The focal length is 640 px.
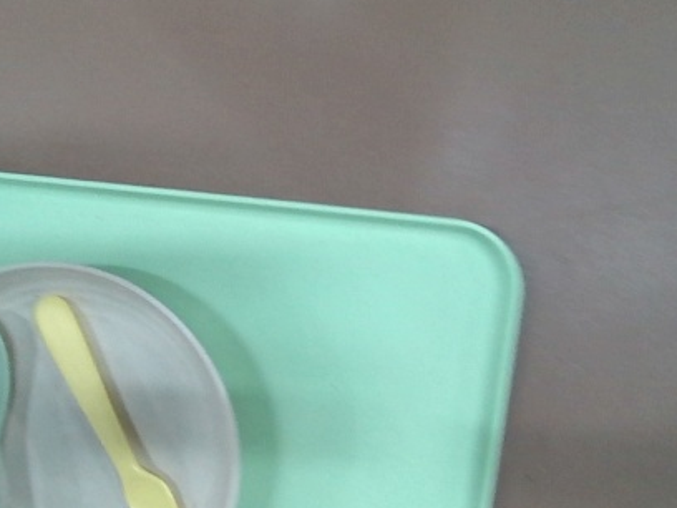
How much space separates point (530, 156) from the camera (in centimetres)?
33.0

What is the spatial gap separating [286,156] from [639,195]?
176mm

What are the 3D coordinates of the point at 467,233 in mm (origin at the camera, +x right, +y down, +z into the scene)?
(64, -10, 328)

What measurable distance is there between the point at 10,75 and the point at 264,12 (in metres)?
0.142

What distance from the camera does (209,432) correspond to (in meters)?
0.332

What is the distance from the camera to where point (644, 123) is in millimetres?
327

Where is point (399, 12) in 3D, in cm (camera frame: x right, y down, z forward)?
(3.0, -12.0, 33.4)

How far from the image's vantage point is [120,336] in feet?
1.101

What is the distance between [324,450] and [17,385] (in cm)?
17.1

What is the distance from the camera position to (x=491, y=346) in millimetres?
327

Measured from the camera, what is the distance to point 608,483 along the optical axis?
0.325 meters

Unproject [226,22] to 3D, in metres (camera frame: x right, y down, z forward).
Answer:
(-0.058, -0.119, 0.338)

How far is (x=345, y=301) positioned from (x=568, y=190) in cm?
12.3

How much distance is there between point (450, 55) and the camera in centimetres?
33.2

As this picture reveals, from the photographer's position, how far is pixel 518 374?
0.328 m

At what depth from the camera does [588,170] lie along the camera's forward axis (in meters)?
0.328

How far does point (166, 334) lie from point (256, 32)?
16.3cm

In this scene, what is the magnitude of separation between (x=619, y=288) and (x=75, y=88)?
0.300 metres
